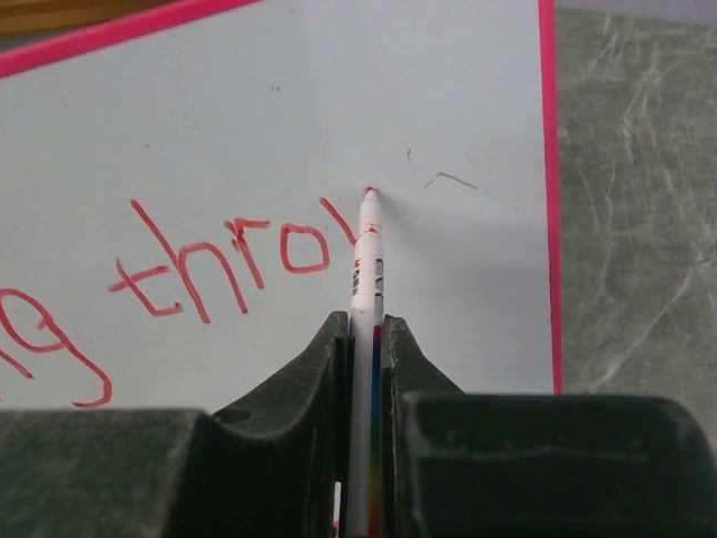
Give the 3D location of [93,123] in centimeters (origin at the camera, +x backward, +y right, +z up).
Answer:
(-15.8, -8.3, 4.6)

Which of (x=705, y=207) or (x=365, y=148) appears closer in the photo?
(x=365, y=148)

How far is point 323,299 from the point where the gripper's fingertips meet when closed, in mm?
67

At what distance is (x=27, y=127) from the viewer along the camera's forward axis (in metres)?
0.16

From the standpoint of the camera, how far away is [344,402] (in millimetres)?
119

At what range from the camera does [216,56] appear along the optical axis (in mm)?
154

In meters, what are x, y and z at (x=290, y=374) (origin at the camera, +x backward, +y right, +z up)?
(-0.101, -0.014, -0.022)

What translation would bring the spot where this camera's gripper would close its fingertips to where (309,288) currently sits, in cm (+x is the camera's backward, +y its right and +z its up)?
(-5.9, -2.5, 1.0)

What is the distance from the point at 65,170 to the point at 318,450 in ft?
0.44

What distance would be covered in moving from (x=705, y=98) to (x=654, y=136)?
0.07 m

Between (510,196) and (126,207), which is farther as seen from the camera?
(510,196)

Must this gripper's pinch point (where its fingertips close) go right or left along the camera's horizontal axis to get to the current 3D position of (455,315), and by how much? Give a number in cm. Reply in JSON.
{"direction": "right", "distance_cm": 4.3}

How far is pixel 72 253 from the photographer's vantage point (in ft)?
0.59

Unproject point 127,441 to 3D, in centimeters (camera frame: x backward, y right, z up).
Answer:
(-3.5, -1.6, -1.2)

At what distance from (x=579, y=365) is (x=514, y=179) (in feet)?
0.72

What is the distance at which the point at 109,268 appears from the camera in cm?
18.6

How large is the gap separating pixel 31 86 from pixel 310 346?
0.381 feet

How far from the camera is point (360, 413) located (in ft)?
0.38

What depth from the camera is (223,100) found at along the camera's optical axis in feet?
0.53

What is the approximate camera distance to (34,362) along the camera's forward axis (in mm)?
203

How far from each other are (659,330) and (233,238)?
336 millimetres

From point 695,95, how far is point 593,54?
0.10 metres

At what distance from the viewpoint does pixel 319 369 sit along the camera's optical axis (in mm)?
103

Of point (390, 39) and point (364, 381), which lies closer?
point (364, 381)

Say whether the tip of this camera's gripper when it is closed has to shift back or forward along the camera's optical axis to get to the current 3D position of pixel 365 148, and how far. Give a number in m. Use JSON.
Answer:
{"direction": "forward", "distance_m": 0.030}

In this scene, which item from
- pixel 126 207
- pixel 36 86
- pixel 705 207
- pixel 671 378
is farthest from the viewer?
pixel 705 207

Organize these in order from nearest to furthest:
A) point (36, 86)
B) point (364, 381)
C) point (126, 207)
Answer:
point (364, 381) < point (36, 86) < point (126, 207)
